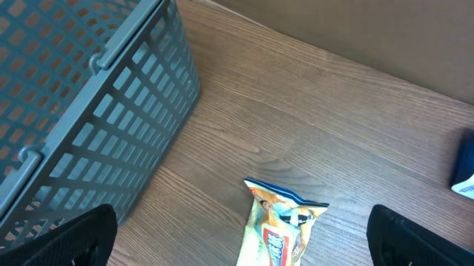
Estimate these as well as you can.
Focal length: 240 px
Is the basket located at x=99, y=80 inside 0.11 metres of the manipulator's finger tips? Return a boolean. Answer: false
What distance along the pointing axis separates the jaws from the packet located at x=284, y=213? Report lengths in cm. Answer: 19.4 centimetres
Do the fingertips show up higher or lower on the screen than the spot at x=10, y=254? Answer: higher
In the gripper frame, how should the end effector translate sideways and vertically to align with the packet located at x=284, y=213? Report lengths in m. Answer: right by 0.069 metres, then down by 0.189 metres
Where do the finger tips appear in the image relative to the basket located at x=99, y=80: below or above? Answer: below
